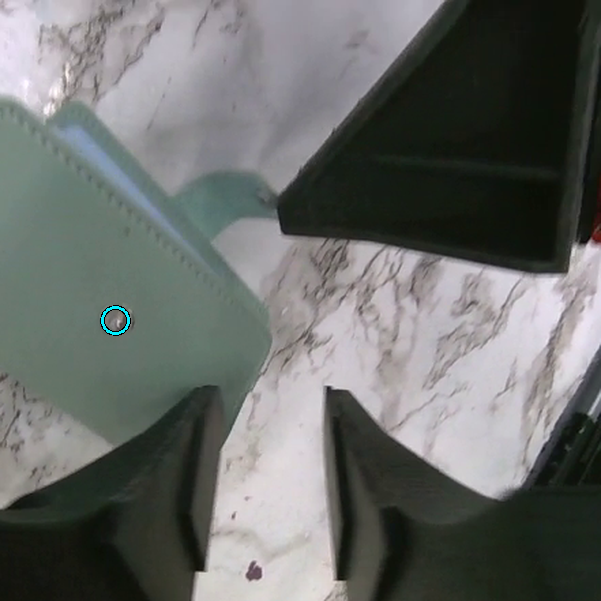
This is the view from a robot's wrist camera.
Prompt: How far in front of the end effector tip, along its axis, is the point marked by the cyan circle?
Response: 1.1 centimeters

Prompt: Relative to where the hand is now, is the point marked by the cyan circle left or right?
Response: left

